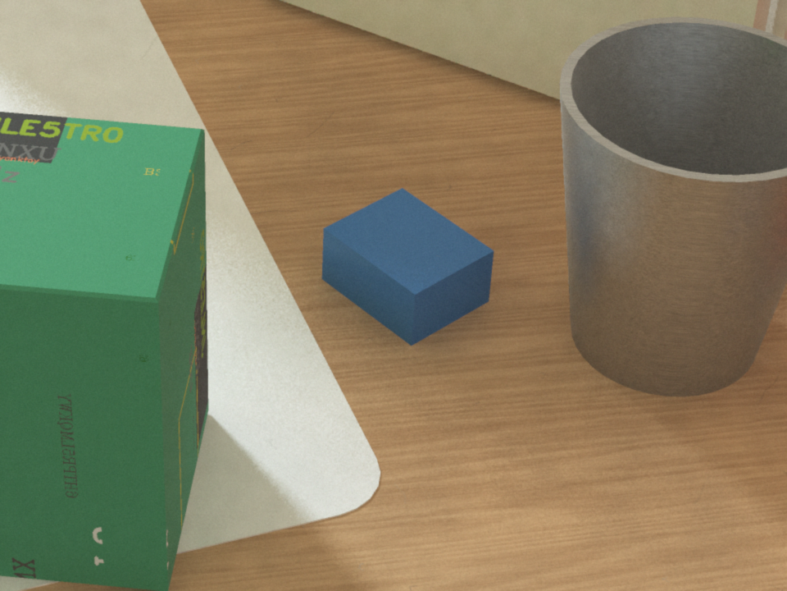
need width of the block at (407, 265)
a. 97 mm b. 203 mm c. 22 mm d. 47 mm
d. 47 mm

